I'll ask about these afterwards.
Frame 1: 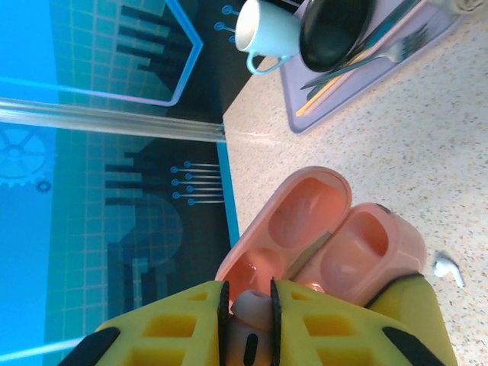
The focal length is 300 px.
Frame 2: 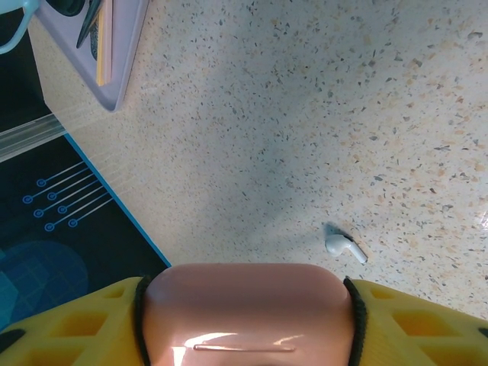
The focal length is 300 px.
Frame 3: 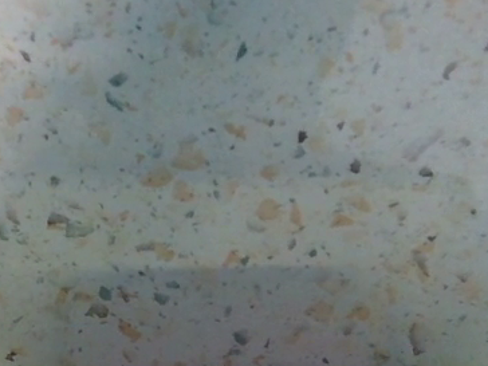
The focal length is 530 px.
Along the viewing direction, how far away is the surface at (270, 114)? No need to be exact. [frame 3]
Approx. 7 centimetres.
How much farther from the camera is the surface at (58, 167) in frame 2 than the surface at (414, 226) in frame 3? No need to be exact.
59 centimetres.
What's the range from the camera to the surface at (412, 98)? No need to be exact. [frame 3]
Approx. 7 centimetres.
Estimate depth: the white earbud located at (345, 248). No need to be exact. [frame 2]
Approx. 23 centimetres.
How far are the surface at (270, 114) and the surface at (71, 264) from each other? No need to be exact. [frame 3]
Approx. 4 centimetres.
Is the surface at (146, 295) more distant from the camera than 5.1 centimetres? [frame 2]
Yes.
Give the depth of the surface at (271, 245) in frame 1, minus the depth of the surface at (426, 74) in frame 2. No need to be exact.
-4 centimetres.
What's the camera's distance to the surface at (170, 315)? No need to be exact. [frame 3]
Approx. 8 centimetres.
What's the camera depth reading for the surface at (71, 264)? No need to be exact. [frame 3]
Approx. 8 centimetres.
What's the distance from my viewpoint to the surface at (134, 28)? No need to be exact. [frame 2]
Approx. 26 centimetres.
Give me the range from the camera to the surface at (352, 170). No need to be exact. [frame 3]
Approx. 7 centimetres.
